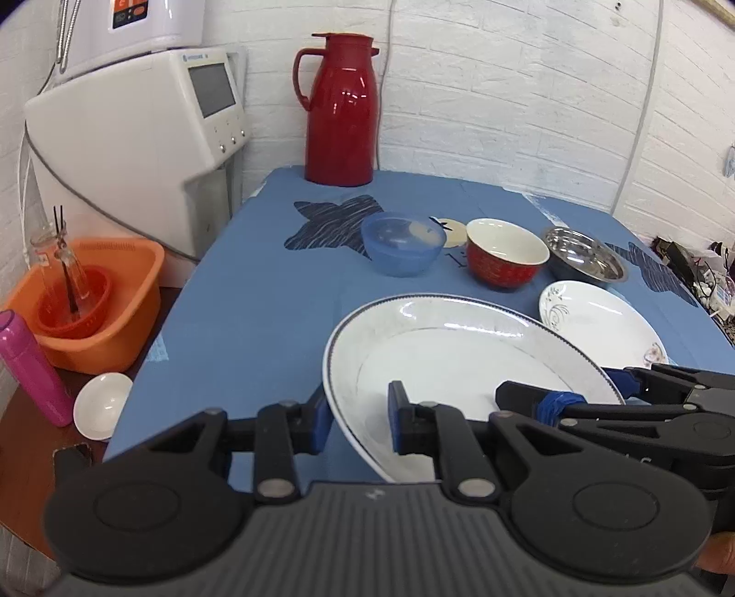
The spot at pixel (234, 288) sits 350 mm from the camera.
The spot at pixel (277, 147) sits 669 mm from the camera.
In this image, the depth of the spot at pixel (501, 52) is roughly 544 mm.
The Euclidean distance from the spot at pixel (277, 147) to the spot at pixel (501, 52) measures 531 mm.
Depth-wise, the spot at pixel (646, 154) exceeds the spot at pixel (483, 224) by 240 mm.
Between the spot at pixel (483, 224) and the spot at pixel (177, 136), the distance is 478 mm.
Judging by eye, the spot at pixel (177, 136) is 419 mm from the camera.
